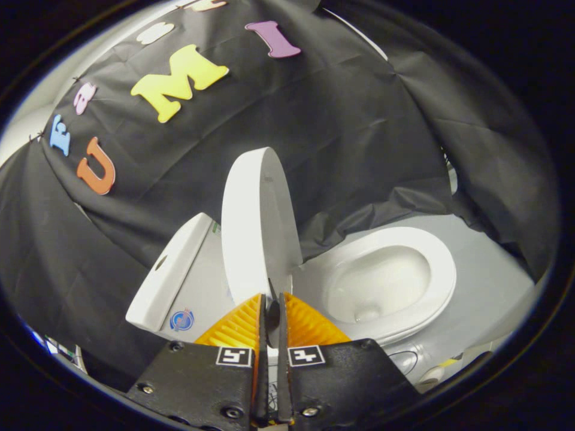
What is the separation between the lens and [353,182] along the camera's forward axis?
99.4 centimetres

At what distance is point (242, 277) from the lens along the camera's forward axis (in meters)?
0.135

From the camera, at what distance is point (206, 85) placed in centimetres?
57.6

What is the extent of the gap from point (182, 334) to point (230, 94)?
0.932 meters

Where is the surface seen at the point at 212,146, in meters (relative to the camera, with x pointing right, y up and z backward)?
(-0.328, 0.358, -0.767)

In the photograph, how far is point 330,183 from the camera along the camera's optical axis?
3.254 feet

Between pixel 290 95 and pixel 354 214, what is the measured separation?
829 mm

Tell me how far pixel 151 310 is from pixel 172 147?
799mm

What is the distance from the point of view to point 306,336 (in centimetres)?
8.1

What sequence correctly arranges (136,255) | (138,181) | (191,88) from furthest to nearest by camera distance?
(136,255) > (138,181) > (191,88)

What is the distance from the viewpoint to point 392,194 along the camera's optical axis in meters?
0.991

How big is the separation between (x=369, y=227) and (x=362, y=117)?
0.732 meters

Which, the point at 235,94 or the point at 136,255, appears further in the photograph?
the point at 136,255

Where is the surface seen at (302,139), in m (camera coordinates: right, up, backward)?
(0.073, 0.403, -0.832)

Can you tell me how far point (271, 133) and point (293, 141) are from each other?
11.5cm

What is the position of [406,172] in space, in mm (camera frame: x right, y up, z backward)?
(647, 269, -874)

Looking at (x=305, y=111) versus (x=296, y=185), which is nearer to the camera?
(x=305, y=111)

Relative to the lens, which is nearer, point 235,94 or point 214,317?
point 214,317

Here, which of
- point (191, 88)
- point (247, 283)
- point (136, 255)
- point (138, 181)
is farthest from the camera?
point (136, 255)

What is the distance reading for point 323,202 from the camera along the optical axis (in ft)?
3.460

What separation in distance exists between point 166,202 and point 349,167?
96.6cm

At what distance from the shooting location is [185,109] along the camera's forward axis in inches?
24.87

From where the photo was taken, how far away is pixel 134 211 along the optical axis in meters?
0.806
